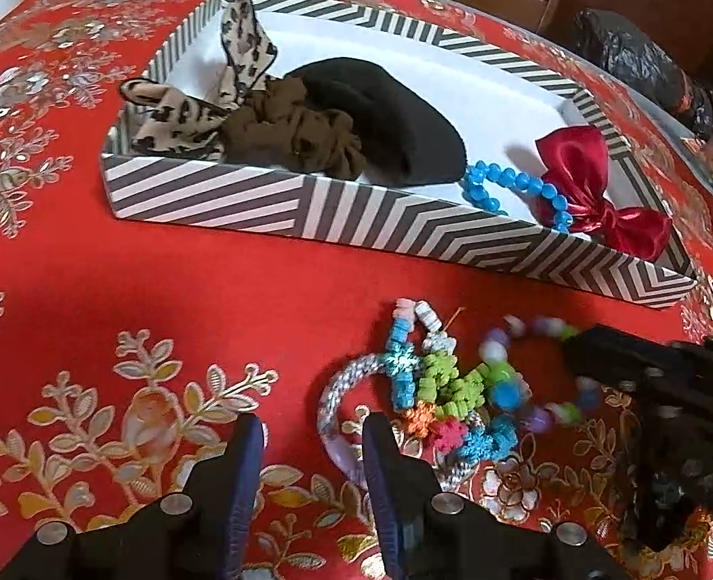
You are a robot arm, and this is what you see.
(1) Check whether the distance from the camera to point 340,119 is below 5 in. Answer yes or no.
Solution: No
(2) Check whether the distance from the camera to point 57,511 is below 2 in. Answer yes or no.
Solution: No
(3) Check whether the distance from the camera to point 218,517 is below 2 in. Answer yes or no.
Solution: No
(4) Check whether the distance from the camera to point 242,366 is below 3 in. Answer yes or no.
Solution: No
